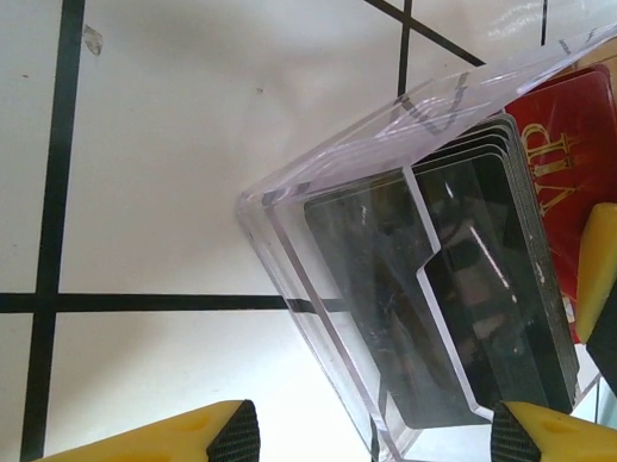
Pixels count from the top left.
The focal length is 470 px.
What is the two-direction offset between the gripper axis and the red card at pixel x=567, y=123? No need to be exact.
right 54 millimeters, up 46 millimeters
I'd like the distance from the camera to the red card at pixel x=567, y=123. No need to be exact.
131 millimeters
